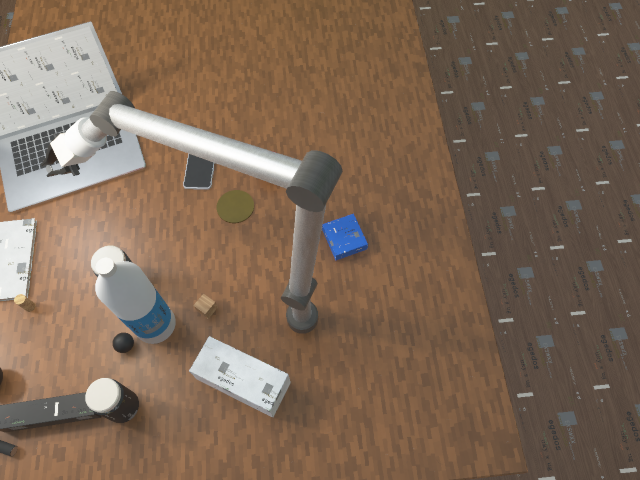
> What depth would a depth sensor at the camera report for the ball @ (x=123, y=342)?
About 1.16 m
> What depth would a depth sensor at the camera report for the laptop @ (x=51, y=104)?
About 1.43 m
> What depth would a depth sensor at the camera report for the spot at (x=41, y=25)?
About 1.63 m
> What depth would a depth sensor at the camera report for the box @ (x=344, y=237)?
About 1.28 m
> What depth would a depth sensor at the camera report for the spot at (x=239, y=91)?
About 1.51 m
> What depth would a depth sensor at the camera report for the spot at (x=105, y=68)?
About 1.43 m
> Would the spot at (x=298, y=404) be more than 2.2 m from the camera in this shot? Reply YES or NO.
NO
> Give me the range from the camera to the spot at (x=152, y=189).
About 1.38 m
